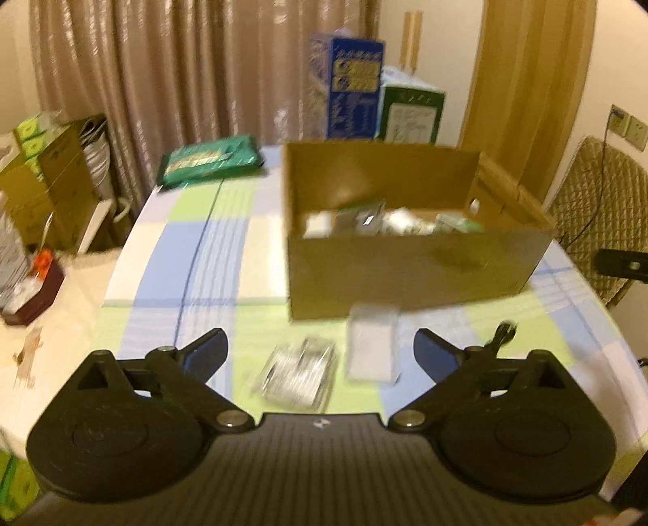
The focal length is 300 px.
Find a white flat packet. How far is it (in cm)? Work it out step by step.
Pixel: (373, 344)
Edge pixels: (346, 343), (399, 345)
Size in pixels = √((399 − 346)² + (345 − 343)²) = 53 px
Real size ≈ 6.0 cm
Depth = focal length × real size ÷ size in pixels = 300 × 6.0 ÷ 53 = 34.0 cm
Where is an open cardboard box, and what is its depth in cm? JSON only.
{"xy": [405, 271], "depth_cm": 30.0}
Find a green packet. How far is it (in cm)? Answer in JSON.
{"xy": [211, 160], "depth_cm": 52.9}
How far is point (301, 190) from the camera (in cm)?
45.7
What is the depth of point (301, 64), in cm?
120.1
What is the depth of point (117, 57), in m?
0.931
